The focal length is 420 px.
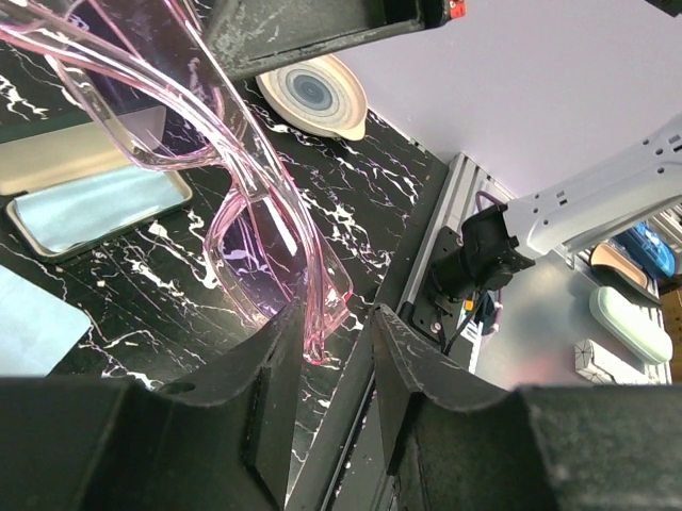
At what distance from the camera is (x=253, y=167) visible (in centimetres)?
13.2

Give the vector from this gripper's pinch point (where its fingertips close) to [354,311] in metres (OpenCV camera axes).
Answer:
(0.016, 0.045, 0.366)

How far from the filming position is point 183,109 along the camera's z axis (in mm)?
120

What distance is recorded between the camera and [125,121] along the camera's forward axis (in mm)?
124

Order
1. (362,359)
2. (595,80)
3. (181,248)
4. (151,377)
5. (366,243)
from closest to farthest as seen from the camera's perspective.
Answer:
1. (151,377)
2. (181,248)
3. (362,359)
4. (366,243)
5. (595,80)

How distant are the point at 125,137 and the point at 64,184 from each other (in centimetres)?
34.0

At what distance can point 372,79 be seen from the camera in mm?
766

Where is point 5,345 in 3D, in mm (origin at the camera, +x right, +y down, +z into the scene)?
(-272, 70, 332)

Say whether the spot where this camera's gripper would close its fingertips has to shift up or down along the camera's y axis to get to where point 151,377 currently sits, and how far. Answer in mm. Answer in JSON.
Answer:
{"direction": "down", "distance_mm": 88}

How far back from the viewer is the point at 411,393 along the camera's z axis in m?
0.072

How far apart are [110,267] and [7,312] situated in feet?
0.283

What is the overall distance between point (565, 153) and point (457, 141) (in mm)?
191

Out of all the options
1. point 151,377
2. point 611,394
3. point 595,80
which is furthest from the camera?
point 595,80

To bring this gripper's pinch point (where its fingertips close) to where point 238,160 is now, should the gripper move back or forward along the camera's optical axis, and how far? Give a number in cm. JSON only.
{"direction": "back", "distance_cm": 1.9}

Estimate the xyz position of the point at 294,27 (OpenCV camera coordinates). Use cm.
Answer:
(-1.6, -8.0, 14.1)

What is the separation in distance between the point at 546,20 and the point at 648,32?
0.444 feet

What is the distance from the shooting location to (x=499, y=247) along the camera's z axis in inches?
18.89

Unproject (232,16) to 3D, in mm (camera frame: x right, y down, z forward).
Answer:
(-35, -77, 130)

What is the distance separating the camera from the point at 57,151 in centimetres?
36.9

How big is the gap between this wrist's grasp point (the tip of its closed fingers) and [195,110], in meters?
0.080

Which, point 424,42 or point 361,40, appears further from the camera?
point 424,42

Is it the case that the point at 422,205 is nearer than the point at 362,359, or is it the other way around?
the point at 362,359

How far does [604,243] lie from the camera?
0.847m

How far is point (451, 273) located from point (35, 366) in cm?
46.3

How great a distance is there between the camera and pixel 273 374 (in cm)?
8.4

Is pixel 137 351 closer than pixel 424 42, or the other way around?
pixel 137 351

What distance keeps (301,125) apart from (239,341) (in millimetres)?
333
